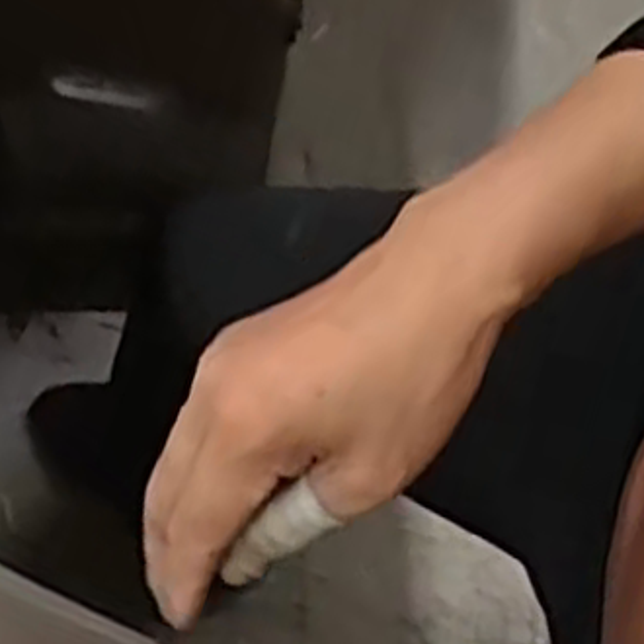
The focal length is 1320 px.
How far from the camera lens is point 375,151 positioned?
1607 mm

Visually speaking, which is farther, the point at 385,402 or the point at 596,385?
the point at 596,385

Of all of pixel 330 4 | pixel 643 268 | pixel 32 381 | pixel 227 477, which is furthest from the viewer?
pixel 330 4

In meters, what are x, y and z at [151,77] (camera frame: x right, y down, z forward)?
(-0.136, -0.194, 1.049)

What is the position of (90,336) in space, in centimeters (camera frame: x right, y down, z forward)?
(-21.1, 1.3, 119.3)

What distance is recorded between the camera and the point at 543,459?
1.878 feet

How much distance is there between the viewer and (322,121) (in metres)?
1.540

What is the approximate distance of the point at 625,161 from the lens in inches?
15.83

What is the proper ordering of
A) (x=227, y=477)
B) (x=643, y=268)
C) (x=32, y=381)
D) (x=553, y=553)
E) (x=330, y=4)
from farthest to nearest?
(x=330, y=4) > (x=32, y=381) > (x=553, y=553) > (x=643, y=268) > (x=227, y=477)

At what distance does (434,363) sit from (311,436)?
4.2 centimetres

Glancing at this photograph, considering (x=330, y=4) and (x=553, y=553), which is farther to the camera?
(x=330, y=4)

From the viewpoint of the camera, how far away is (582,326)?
52.8 centimetres

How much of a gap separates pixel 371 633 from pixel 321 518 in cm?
74.7

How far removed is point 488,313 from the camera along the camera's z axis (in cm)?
38.6

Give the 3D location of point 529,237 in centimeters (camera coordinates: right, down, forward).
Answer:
(6.1, -2.5, 39.6)

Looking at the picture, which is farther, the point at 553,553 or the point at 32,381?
the point at 32,381

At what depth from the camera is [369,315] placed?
1.252ft

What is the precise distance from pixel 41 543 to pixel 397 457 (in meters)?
0.860

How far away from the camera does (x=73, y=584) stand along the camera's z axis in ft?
3.963

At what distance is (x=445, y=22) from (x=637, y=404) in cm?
101.2

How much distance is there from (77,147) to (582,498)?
0.764 m

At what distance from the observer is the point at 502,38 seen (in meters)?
1.534

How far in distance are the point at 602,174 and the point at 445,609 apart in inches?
30.81
